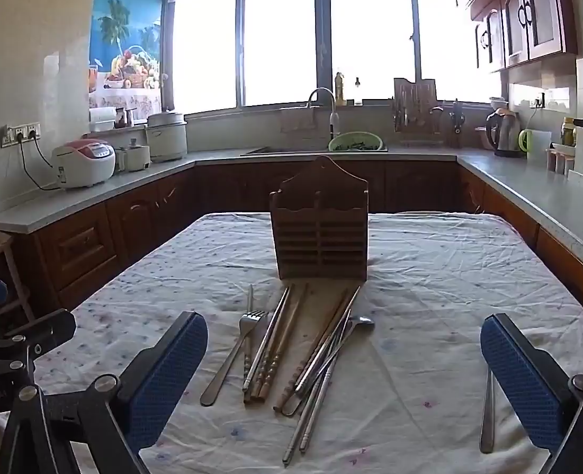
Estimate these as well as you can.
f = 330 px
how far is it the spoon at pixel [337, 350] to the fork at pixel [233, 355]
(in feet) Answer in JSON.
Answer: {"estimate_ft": 0.4}
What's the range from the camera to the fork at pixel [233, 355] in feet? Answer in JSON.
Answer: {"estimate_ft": 1.2}
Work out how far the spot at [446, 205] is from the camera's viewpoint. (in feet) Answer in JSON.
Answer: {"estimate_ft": 4.9}
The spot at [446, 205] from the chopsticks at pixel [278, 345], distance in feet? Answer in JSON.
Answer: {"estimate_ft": 4.6}
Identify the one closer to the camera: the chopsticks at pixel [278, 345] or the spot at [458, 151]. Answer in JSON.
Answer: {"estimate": "chopsticks at pixel [278, 345]"}
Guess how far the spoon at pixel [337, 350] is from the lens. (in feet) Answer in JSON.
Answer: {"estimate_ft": 1.1}
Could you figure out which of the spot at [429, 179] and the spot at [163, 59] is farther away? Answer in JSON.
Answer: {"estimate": "spot at [163, 59]"}
